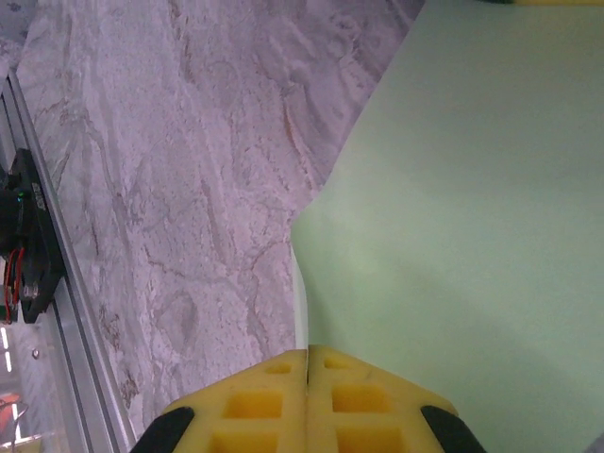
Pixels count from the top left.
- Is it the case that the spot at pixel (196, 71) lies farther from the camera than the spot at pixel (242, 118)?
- Yes
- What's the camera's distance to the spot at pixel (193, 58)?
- About 0.204 metres
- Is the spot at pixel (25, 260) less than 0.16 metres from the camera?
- No
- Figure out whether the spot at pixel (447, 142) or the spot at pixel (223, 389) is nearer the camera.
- The spot at pixel (223, 389)
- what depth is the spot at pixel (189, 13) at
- About 0.214 metres
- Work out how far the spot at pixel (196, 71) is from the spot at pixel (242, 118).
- About 0.055 metres
